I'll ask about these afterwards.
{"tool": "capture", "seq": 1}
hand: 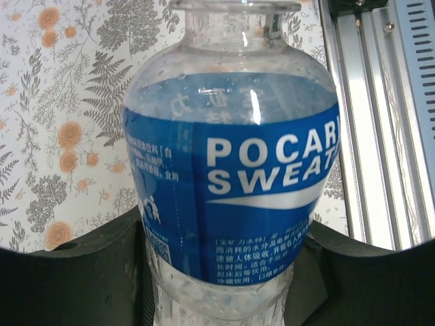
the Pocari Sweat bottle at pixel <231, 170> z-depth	0.056 metres.
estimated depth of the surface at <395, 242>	0.296 metres.
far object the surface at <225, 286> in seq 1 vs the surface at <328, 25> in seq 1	The surface at <328, 25> in seq 1.
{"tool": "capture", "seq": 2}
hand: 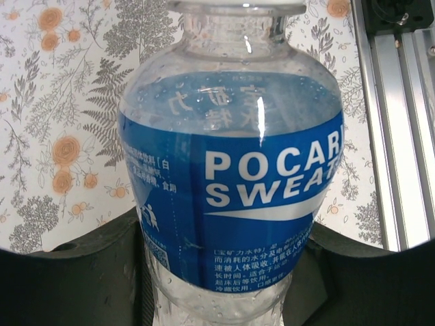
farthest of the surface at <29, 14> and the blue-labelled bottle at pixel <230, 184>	The surface at <29, 14>.
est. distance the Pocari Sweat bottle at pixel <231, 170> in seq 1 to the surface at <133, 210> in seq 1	0.067 metres.
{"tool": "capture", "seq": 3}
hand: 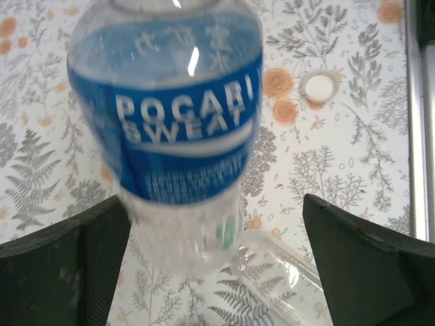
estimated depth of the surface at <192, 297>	0.325 metres.
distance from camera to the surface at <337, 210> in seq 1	0.312 metres.
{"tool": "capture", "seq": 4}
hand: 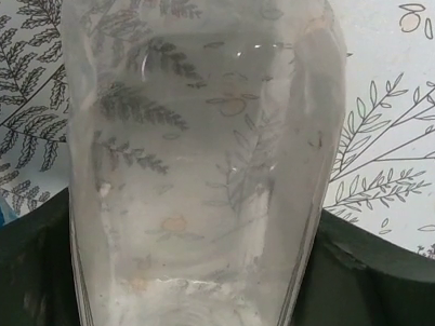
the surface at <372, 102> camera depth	0.139 metres.
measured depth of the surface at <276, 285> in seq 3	0.307 metres.
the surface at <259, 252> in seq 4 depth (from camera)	0.090 metres.
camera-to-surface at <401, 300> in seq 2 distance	0.046 metres.
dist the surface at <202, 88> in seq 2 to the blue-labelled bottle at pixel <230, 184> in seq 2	0.023 metres.
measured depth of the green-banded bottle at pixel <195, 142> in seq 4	0.075 metres.
